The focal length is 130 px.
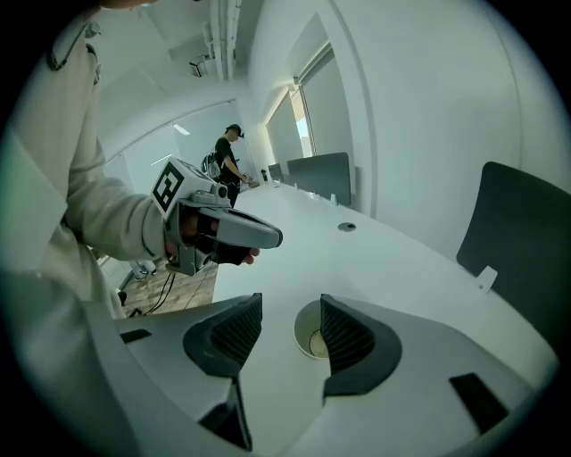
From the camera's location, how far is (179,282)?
4.805 feet

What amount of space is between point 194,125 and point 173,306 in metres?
2.693

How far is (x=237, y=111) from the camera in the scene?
1789mm

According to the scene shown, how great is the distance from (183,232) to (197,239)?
0.024 metres

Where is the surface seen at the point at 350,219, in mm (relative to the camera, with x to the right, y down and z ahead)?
(242, -40, 487)

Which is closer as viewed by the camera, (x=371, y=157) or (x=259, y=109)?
(x=371, y=157)

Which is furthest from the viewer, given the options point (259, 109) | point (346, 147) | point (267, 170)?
point (267, 170)

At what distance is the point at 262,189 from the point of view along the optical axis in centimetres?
151.1

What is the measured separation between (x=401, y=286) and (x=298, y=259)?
0.837 ft

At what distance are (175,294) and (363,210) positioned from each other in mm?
2039

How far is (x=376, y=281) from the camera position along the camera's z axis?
0.794 ft

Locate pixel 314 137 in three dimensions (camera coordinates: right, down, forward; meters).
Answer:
(0.239, -0.788, 1.023)

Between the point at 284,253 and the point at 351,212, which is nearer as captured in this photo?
the point at 284,253

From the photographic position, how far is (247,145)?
206.6 centimetres

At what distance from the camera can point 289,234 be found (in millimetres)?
496

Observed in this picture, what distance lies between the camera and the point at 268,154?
2.214 metres

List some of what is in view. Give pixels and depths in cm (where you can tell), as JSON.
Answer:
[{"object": "paper cup", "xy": [308, 333]}, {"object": "tabletop", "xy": [357, 260], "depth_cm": 30.9}]

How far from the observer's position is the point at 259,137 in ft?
6.724
